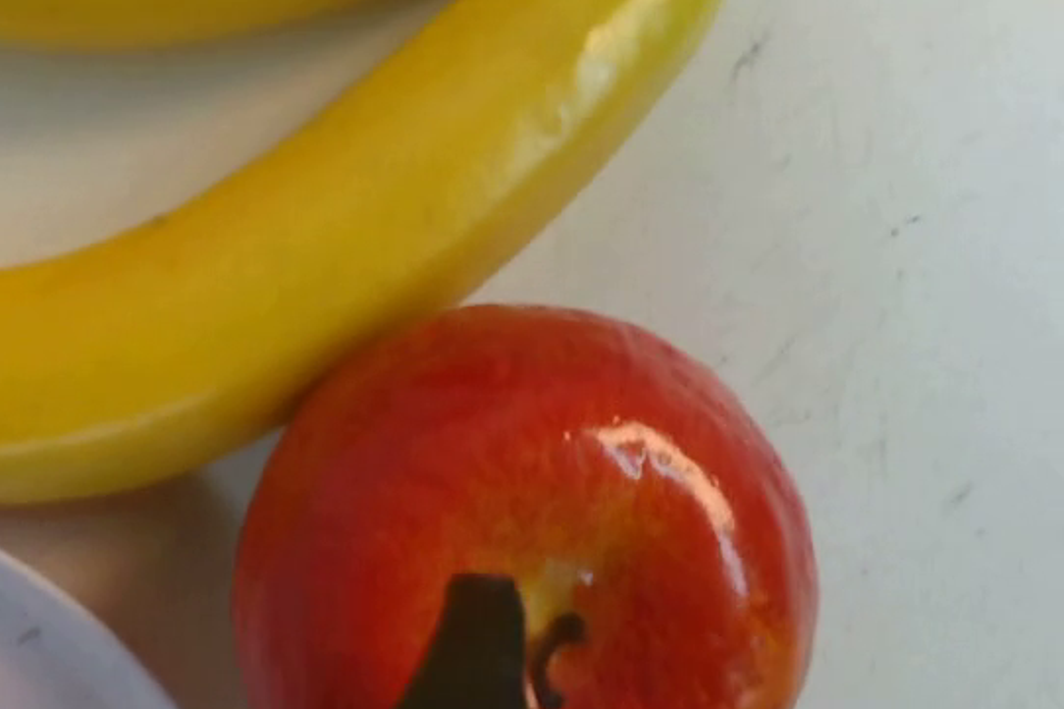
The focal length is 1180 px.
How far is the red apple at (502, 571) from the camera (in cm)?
14.8
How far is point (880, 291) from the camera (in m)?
0.20
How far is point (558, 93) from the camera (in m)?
0.17
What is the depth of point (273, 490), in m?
0.15
